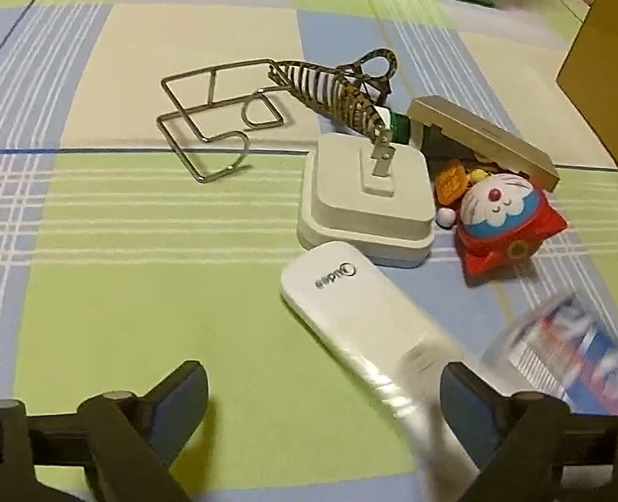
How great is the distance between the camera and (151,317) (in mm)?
202

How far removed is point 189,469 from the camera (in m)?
0.167

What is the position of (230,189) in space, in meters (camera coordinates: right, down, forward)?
(-0.039, -0.030, 0.254)

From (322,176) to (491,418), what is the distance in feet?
0.493

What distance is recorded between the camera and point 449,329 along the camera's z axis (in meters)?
0.225

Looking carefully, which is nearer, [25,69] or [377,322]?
[377,322]

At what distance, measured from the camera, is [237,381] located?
192mm

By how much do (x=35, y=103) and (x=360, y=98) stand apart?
190 millimetres

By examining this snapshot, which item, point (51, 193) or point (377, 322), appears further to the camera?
point (51, 193)

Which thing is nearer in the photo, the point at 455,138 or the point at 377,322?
the point at 377,322

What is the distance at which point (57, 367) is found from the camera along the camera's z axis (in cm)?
18.0

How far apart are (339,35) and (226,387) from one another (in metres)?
0.287

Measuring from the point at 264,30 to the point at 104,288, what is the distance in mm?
238

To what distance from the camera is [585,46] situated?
0.359m

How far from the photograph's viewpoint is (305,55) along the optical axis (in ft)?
1.131

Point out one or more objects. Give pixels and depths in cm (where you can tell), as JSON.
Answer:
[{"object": "white remote", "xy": [366, 319], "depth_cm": 20.4}, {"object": "wire rack", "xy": [219, 117]}, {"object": "white charger dock", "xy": [366, 201], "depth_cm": 22.8}, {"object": "gold flat box", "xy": [484, 138], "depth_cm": 24.7}, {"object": "striped clip", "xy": [338, 96], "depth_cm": 28.3}]

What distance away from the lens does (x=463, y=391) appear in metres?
0.122

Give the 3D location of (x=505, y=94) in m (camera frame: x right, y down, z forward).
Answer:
(0.151, -0.121, 0.367)
